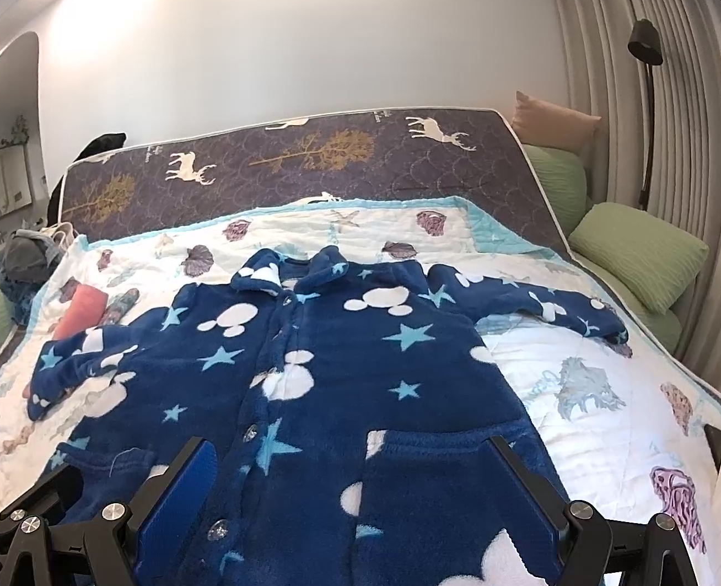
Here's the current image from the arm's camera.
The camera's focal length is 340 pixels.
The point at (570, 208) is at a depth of 113.5 cm.
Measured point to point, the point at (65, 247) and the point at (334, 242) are 98.4 cm apart.
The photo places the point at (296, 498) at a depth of 18.1 cm.
